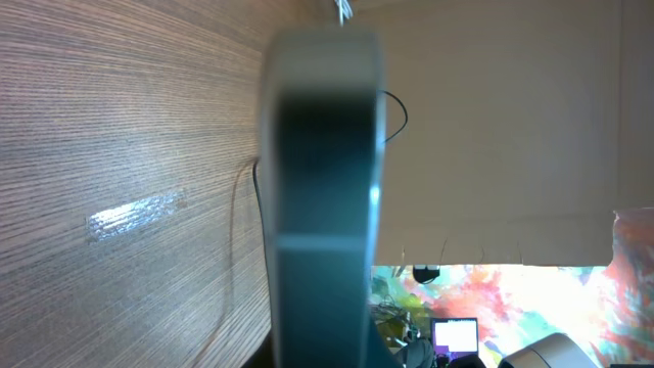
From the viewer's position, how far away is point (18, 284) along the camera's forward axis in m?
0.162

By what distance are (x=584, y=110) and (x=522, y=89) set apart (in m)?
0.153

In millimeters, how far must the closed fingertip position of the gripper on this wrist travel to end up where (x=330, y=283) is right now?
47

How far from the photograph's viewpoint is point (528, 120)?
839 millimetres

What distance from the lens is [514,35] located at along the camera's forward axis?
0.808 meters

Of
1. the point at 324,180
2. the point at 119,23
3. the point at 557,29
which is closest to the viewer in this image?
the point at 324,180

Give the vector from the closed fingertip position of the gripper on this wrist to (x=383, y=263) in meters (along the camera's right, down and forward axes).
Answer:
(0.172, 0.205, 0.921)

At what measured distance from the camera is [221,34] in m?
0.337

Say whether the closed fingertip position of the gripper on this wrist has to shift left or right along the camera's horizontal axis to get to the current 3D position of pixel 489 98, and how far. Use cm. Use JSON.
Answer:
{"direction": "right", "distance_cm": 42.0}

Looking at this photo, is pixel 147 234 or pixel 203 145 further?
pixel 203 145

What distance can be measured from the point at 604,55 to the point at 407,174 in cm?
53.5

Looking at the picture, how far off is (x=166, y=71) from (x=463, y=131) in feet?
2.606

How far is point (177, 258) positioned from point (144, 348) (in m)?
0.066

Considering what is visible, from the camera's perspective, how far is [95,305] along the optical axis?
19.7cm

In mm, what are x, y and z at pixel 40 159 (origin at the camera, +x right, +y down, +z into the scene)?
(-152, -13, 173)

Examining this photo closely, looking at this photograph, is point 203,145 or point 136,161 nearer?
point 136,161

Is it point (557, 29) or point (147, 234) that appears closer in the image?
point (147, 234)

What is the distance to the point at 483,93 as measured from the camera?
0.854 meters

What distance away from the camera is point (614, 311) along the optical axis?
2.318 metres

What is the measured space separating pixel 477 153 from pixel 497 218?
18.7 cm

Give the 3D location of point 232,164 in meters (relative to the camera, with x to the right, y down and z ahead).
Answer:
(-0.099, -0.022, 0.345)

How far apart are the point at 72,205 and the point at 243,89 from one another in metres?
0.227

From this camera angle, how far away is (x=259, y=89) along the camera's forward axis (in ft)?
1.336

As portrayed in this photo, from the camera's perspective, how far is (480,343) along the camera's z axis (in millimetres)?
2607

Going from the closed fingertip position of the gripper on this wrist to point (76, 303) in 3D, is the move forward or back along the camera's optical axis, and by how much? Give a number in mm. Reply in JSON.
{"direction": "forward", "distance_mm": 91}

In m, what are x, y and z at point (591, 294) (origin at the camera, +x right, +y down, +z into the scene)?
(1.880, 0.783, 2.339)

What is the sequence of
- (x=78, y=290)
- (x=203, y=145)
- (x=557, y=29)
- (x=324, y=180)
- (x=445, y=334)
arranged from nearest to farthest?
(x=324, y=180)
(x=78, y=290)
(x=203, y=145)
(x=557, y=29)
(x=445, y=334)
